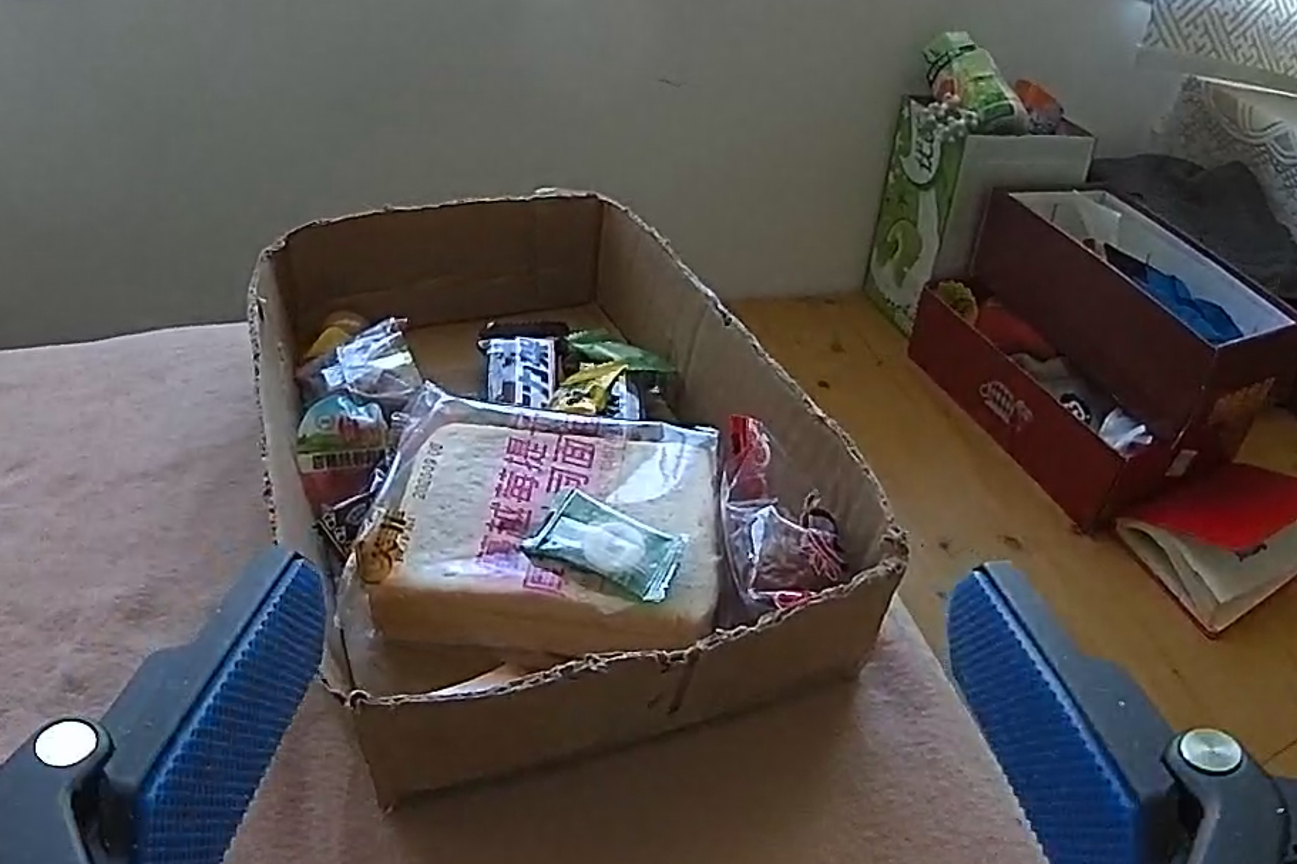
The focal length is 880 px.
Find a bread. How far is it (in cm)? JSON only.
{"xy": [447, 570], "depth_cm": 24.9}
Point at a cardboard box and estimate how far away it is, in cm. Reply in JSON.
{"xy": [937, 177], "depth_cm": 84.5}
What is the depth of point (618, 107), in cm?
81.7
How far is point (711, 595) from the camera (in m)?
0.25
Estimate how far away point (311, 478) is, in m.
0.29
